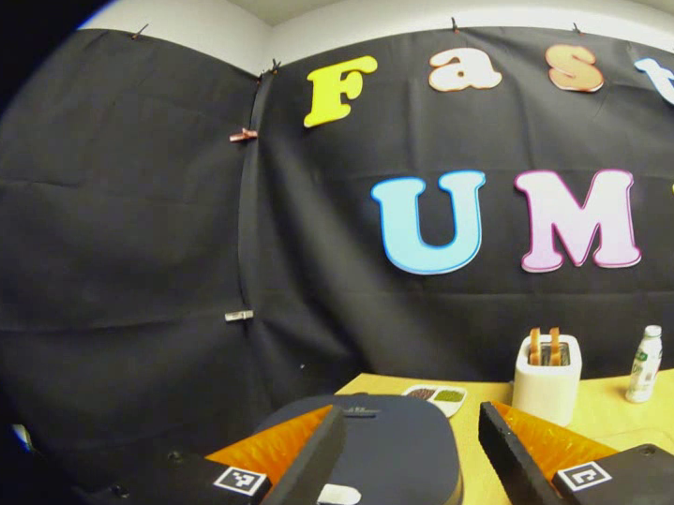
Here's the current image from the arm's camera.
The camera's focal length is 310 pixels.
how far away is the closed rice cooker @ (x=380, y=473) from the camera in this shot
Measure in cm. 19.4 centimeters.
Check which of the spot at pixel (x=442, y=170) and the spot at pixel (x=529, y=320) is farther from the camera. The spot at pixel (x=442, y=170).
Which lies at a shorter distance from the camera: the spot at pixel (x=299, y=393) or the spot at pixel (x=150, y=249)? The spot at pixel (x=150, y=249).
